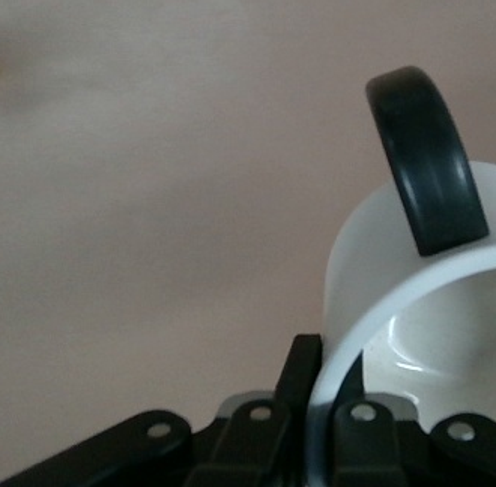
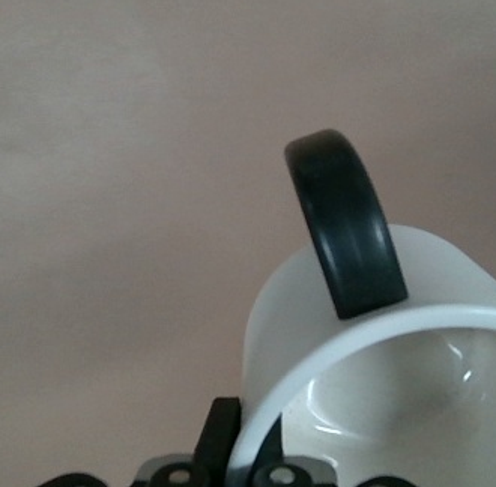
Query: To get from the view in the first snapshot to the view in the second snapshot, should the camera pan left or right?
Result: right
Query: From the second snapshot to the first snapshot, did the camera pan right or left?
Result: left
